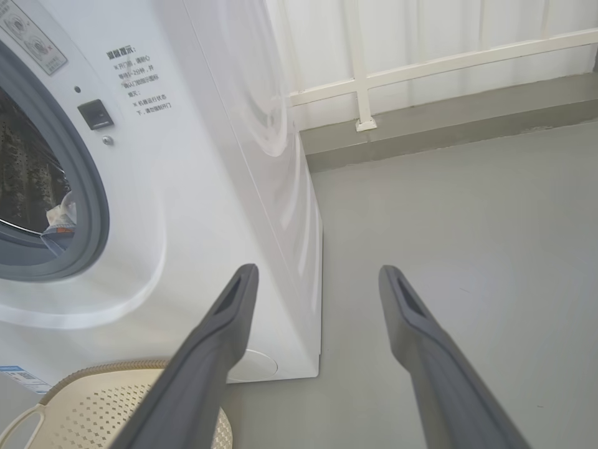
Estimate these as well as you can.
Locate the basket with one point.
(98, 405)

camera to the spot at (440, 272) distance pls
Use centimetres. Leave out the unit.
62.7

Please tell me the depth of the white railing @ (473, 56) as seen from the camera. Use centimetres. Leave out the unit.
105.9

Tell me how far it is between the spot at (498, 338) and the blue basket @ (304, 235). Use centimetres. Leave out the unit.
not in the image

